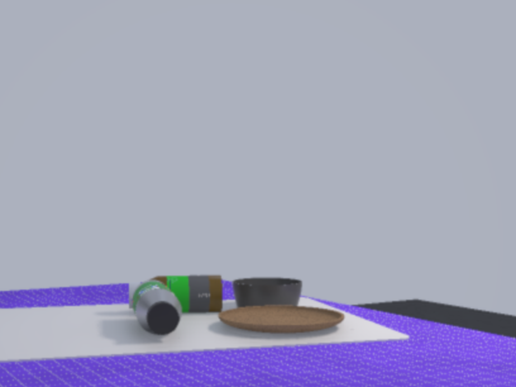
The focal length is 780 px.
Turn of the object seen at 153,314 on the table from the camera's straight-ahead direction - 13 deg
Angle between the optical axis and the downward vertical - 90 deg
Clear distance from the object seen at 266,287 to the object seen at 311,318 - 3.1 cm
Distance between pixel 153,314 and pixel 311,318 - 20.0 cm
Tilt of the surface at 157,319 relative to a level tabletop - 90 deg
